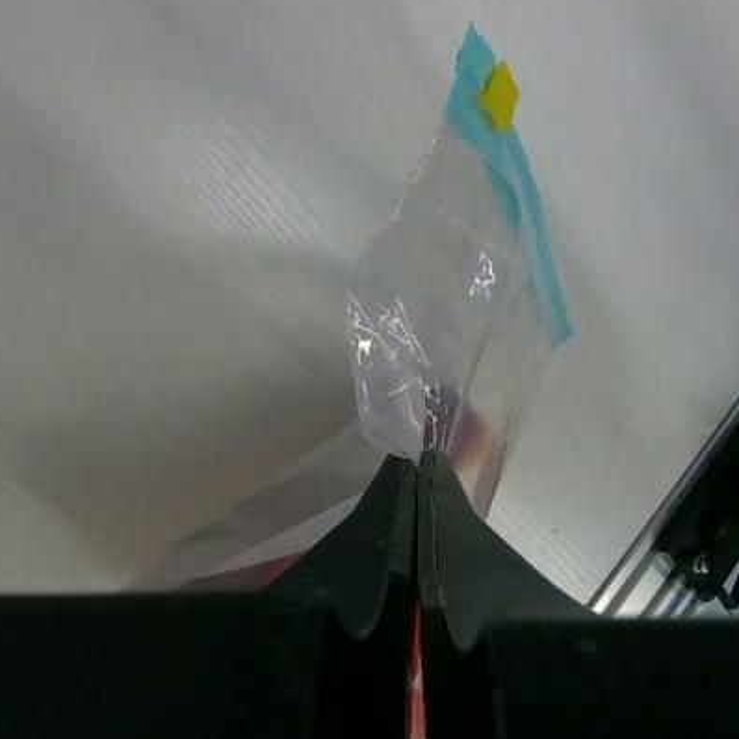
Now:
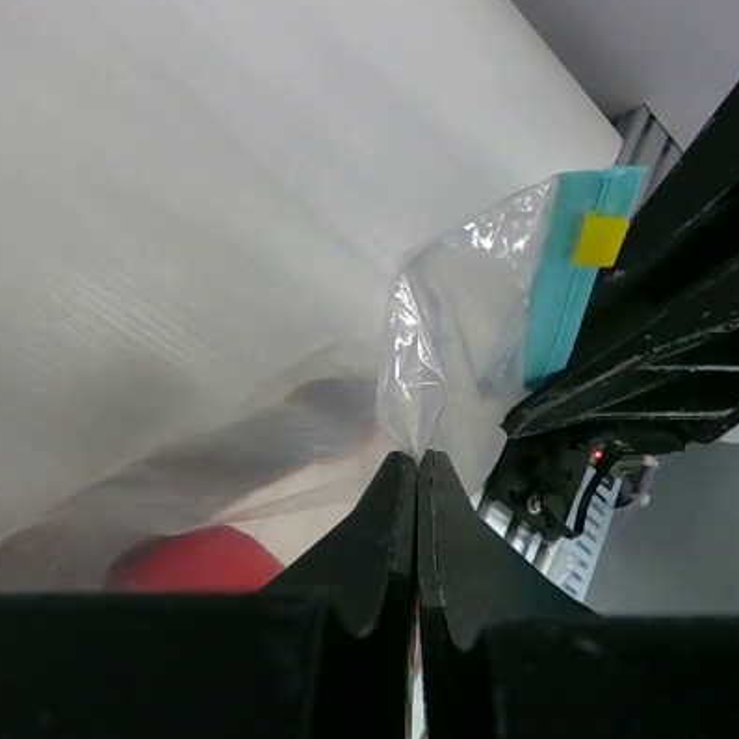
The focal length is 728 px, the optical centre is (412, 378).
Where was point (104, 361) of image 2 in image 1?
[345, 351]
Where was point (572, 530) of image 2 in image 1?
[729, 594]
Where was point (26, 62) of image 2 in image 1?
[339, 1]
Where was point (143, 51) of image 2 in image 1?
[456, 3]
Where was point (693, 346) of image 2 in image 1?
moved
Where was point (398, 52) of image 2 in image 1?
[706, 41]
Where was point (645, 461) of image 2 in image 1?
out of view
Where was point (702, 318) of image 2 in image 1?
moved
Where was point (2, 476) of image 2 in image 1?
[230, 456]
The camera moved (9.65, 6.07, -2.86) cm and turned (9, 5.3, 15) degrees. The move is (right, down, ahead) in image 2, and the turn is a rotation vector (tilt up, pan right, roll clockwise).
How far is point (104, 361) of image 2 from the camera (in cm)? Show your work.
In image 1: (345, 351)
Lens distortion: small
With the camera's turn undone = (345, 351) rotated by (-9, -5.3, -15) degrees = (286, 493)
Disparity in x = 286 - 104 = 182 px
Pixels from centre = 286 - 412 = -126 px
Depth = (focal length × move right - pixels from centre × move ahead) / disparity = (728 × 9.65 - (-126) × (-2.86)) / 182 = (7025.2 - 360.36) / 182 = 6664.84 / 182 = 36.6 cm
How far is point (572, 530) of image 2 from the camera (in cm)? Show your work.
In image 1: (729, 594)
Lens distortion: small
With the camera's turn undone = (729, 594) rotated by (-9, -5.3, -15) degrees = (726, 628)
Disparity in x = 726 - 572 = 154 px
Pixels from centre = 726 - 412 = 314 px
Depth = (focal length × move right - pixels from centre × move ahead) / disparity = (728 × 9.65 - 314 × (-2.86)) / 154 = (7025.2 - (-898.04)) / 154 = 7923.24 / 154 = 51.4 cm
